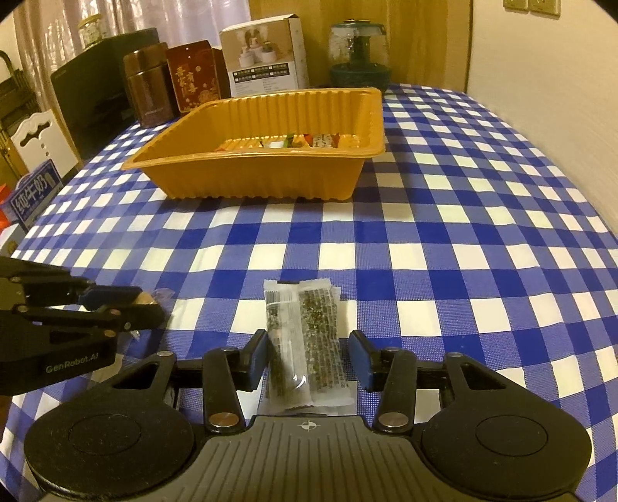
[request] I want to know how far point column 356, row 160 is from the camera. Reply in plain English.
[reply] Measured from the camera, point column 356, row 160 is 22.0 centimetres away.
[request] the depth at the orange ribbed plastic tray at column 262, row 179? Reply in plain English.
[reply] The distance from the camera to the orange ribbed plastic tray at column 262, row 179 is 25.8 centimetres.
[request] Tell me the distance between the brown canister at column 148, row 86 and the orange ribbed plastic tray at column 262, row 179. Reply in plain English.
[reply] The brown canister at column 148, row 86 and the orange ribbed plastic tray at column 262, row 179 sit about 47.9 centimetres from each other.
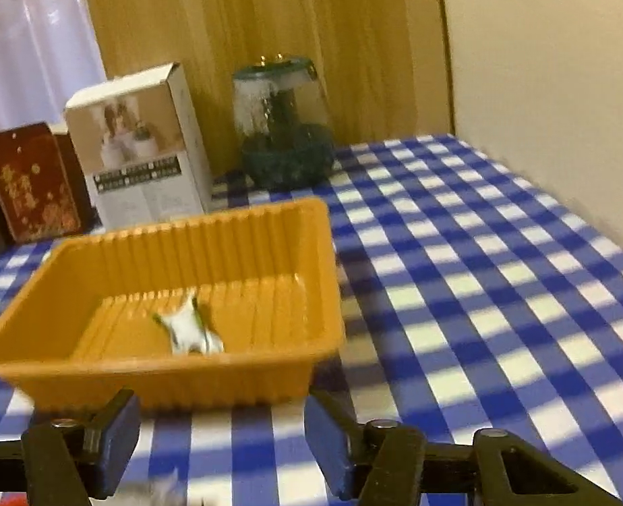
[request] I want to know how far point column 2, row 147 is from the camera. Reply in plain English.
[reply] Measured from the camera, point column 2, row 147 is 55.3 centimetres away.
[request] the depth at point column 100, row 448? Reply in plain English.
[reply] The distance from the camera to point column 100, row 448 is 8.7 centimetres.
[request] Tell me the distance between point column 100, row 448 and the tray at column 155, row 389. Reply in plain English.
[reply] Point column 100, row 448 and the tray at column 155, row 389 sit about 24.4 centimetres from each other.
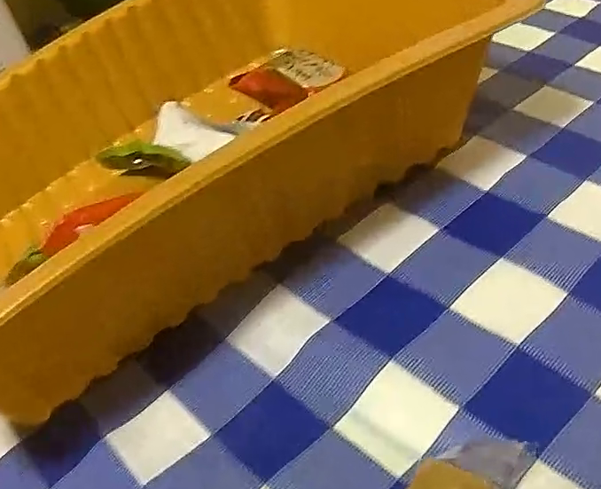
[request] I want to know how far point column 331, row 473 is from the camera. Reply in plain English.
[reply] Measured from the camera, point column 331, row 473 is 17.9 centimetres away.
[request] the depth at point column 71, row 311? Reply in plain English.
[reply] The distance from the camera to point column 71, row 311 is 19.8 centimetres.
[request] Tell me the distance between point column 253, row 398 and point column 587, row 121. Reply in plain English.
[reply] Point column 253, row 398 and point column 587, row 121 sit about 18.6 centimetres from each other.
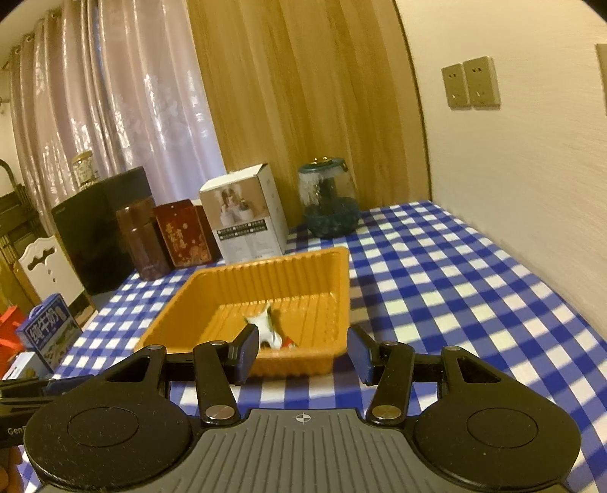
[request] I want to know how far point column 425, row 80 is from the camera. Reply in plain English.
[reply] Measured from the camera, point column 425, row 80 is 52.0 centimetres away.
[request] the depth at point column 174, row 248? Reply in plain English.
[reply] The distance from the camera to point column 174, row 248 is 63.2 centimetres.
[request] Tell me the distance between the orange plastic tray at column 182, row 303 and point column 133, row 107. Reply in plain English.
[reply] The orange plastic tray at column 182, row 303 and point column 133, row 107 sit about 150.8 centimetres from each other.
